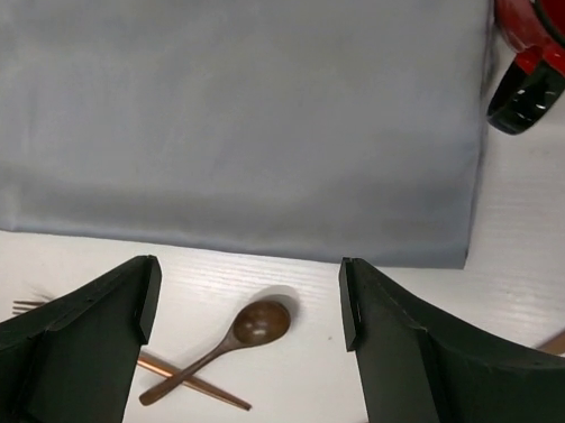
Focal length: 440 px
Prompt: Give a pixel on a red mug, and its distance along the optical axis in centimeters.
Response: (558, 1), 22.4 centimeters

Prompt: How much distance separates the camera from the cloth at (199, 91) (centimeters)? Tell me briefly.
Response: Approximately 28.7 centimeters.

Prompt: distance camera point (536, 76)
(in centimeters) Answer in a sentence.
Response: It's about 17.3 centimeters away.

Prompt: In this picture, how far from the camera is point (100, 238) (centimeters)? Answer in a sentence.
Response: It's roughly 33.7 centimeters from the lens.

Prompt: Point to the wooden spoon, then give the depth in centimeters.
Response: (233, 343), 32.1 centimeters

